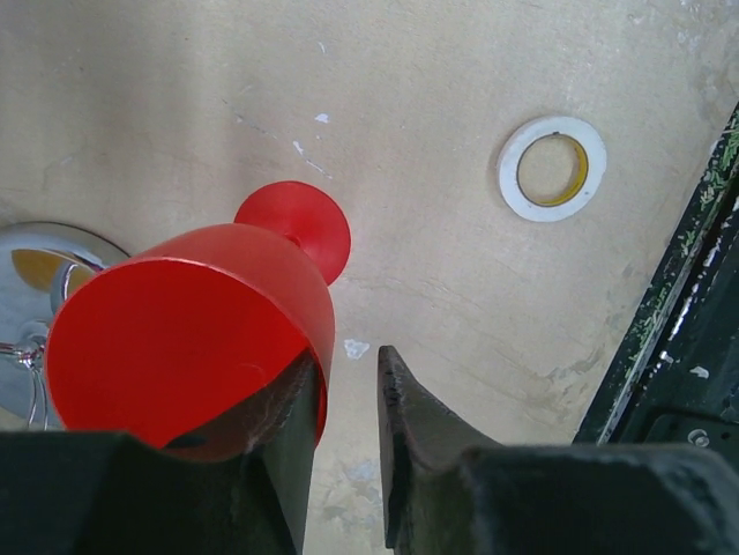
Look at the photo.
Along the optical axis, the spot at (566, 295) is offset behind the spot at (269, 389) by 19.5 cm.
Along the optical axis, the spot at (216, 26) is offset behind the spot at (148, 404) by 8.0 cm.
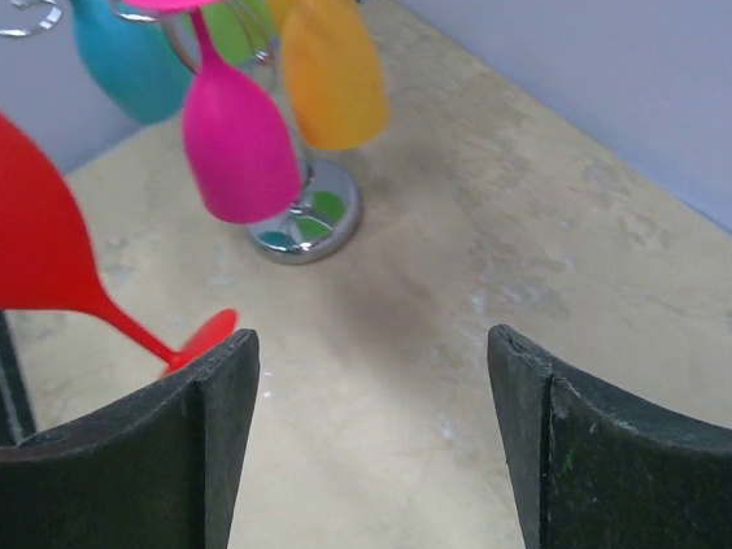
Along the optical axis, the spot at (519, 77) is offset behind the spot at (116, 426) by 58.1 cm.
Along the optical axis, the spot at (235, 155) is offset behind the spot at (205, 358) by 23.7 cm.
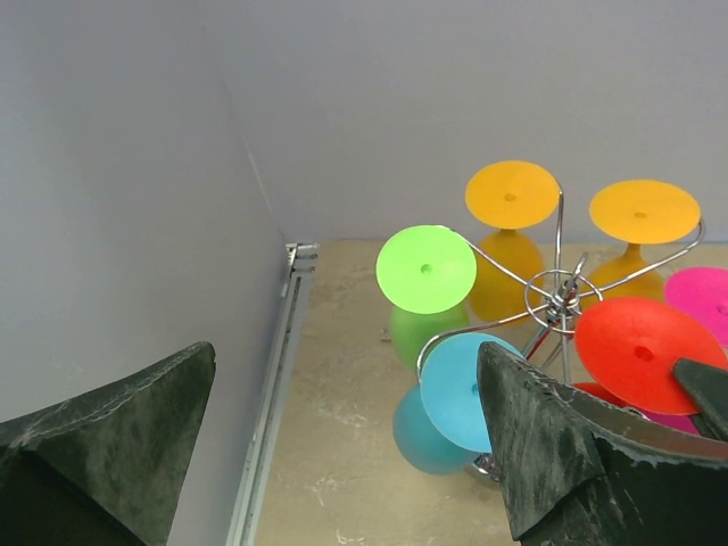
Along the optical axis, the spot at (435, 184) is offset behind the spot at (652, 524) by 63.7 cm.
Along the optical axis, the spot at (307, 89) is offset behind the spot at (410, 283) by 25.3 cm.
